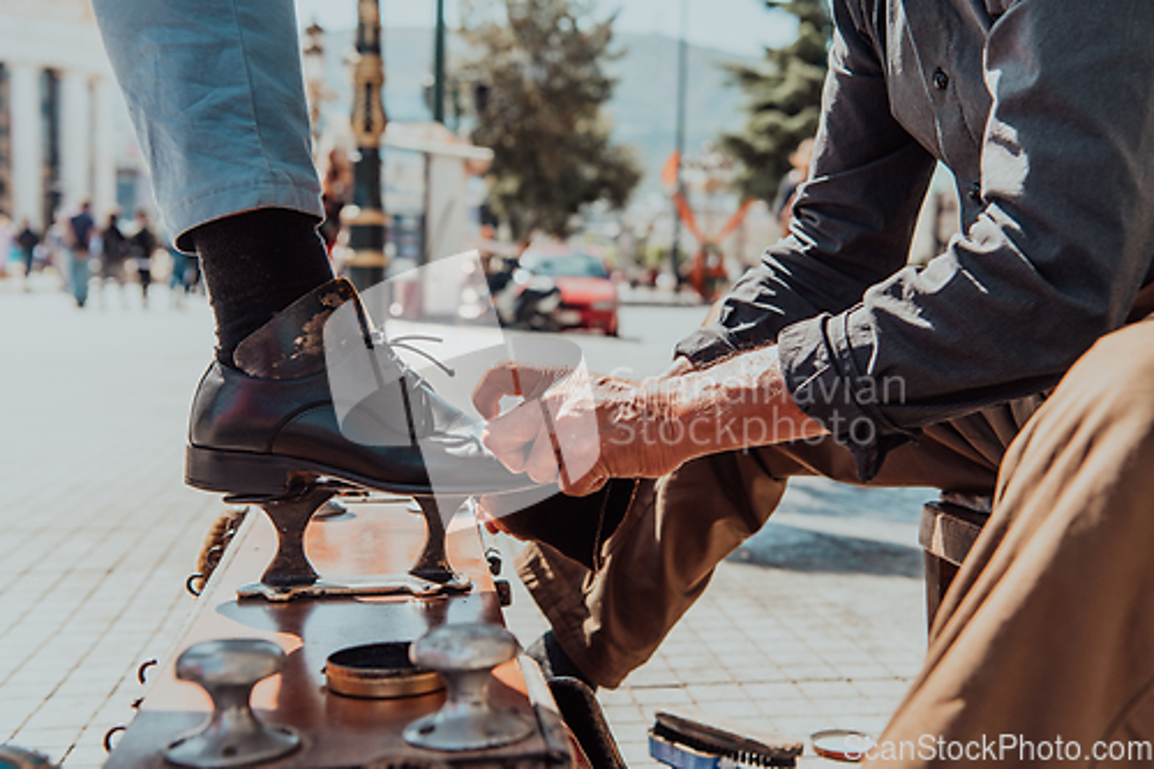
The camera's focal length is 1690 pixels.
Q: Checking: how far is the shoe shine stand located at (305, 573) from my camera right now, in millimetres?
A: Roughly 1308 mm.
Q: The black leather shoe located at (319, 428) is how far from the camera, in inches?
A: Depth: 51.7 in.
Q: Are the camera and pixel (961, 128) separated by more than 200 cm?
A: No
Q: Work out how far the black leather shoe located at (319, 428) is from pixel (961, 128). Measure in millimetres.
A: I get 549 mm.
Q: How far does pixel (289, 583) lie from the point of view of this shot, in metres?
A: I'd say 1.295 m.
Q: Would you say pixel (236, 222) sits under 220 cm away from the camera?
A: Yes
